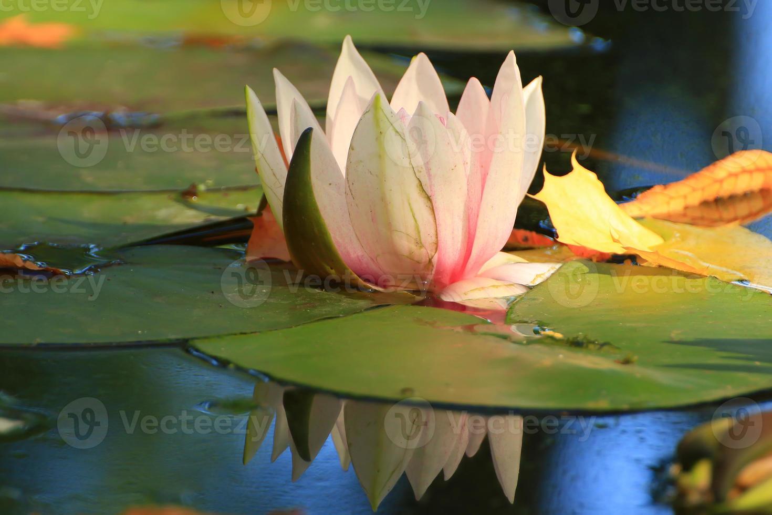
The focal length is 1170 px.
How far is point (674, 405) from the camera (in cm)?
37.8
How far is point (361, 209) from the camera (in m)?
0.459
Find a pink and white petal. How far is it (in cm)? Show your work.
Location: (500, 167)
Edge pixels: (474, 274), (514, 55)
Span in pixels = sqrt((514 - 474)**2 + (274 - 55)**2) = 223 px
True span ~ 8.9 cm
Depth = focal length * true span / span in pixels = 1170 * 8.9 / 223 = 46.7 cm
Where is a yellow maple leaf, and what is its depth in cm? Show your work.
Location: (591, 215)
Edge pixels: (544, 181), (649, 250)
Span in pixels = sqrt((649 - 544)**2 + (250 - 181)**2) = 126 px
True span ~ 5.5 cm
Depth = focal length * true span / span in pixels = 1170 * 5.5 / 126 = 51.1 cm
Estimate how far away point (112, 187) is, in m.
0.598
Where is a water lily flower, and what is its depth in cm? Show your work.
Location: (404, 177)
Edge pixels: (253, 150), (522, 198)
Span in pixels = sqrt((522 - 253)**2 + (198 - 150)**2) = 273 px
True span ~ 10.9 cm
Depth = focal length * true span / span in pixels = 1170 * 10.9 / 273 = 46.7 cm
